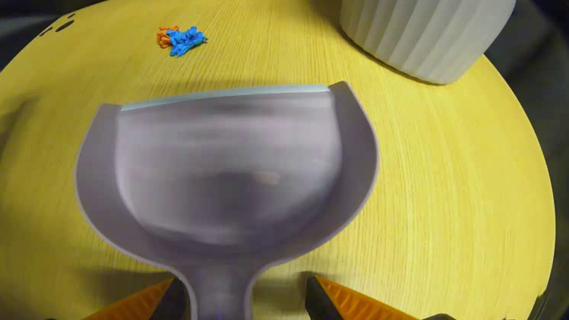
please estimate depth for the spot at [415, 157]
Roughly 188 millimeters
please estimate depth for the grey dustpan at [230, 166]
Roughly 161 millimeters
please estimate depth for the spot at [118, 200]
Roughly 136 millimeters
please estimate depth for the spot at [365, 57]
Roughly 245 millimeters
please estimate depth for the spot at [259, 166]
Roughly 164 millimeters
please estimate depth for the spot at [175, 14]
Roughly 263 millimeters
